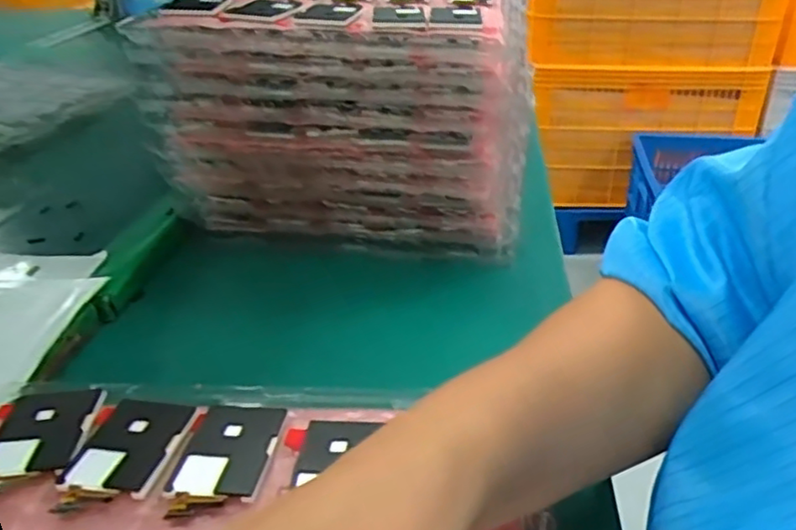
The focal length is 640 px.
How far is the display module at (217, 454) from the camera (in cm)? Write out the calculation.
Edge pixels: (166, 516), (286, 410)
Real size ≈ 6.5 cm
Apparent size = √((286 - 166)² + (516 - 410)²) = 160 px
Depth = focal length × real size / apparent size = 640 × 6.5 / 160 = 26.0 cm
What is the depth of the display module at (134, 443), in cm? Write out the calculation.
Edge pixels: (57, 487), (196, 408)
Real size ≈ 6.5 cm
Apparent size = √((196 - 57)² + (487 - 408)²) = 160 px
Depth = focal length × real size / apparent size = 640 × 6.5 / 160 = 26.0 cm
